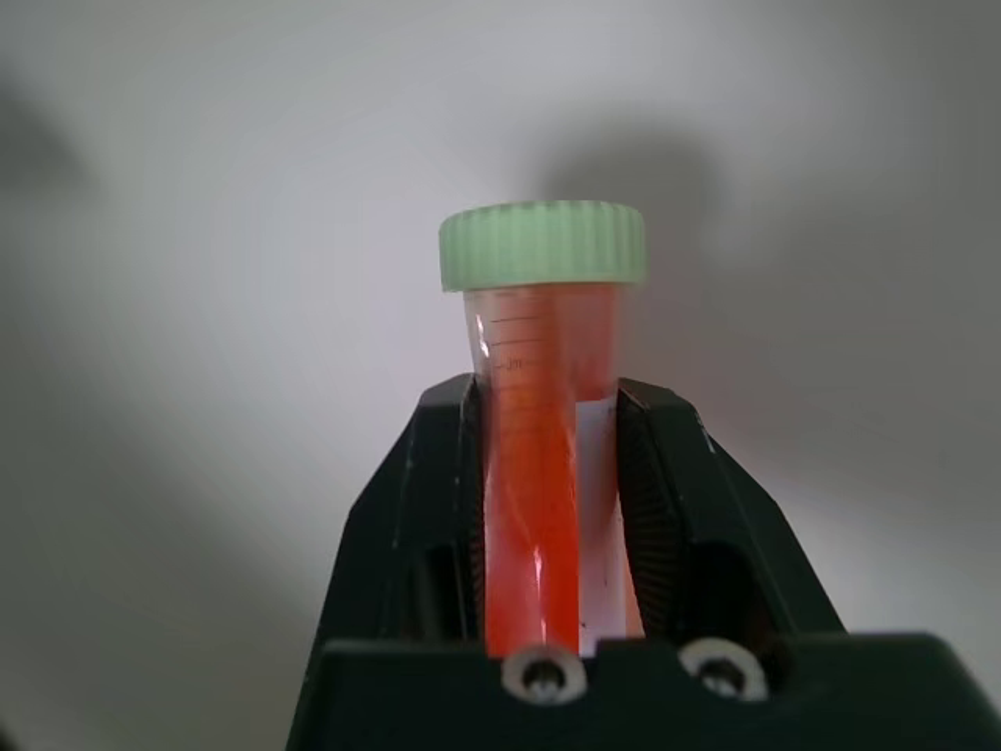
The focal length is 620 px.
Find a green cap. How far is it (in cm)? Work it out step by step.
Location: (537, 241)
Edges: (441, 248), (643, 239)
Apparent span = √((643 - 441)² + (248 - 239)²) = 202 px
Physical span ≈ 3.0 cm
Depth = focal length × physical span / apparent span = 620 × 3.0 / 202 = 9.2 cm
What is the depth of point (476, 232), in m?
0.088
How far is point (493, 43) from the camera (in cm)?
12.9
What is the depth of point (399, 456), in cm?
7.8
